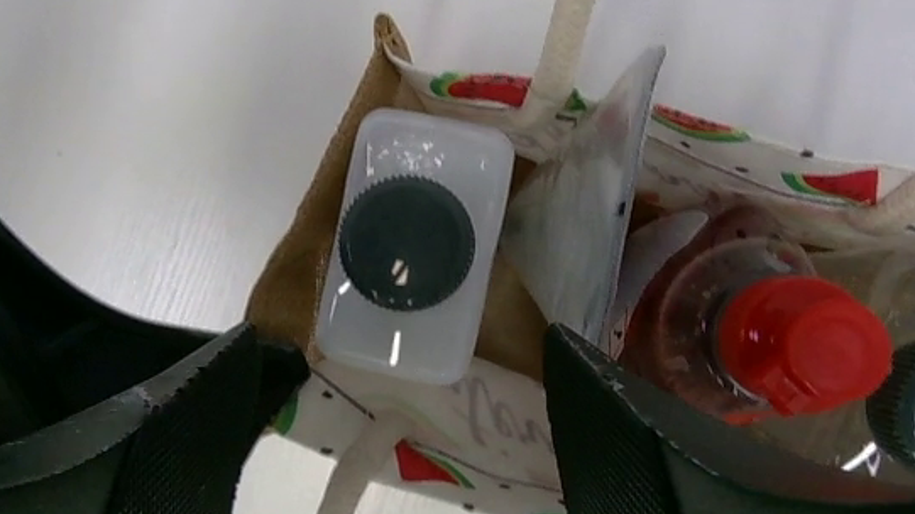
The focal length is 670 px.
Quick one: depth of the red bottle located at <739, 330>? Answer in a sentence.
It's roughly 14.9 cm from the lens.
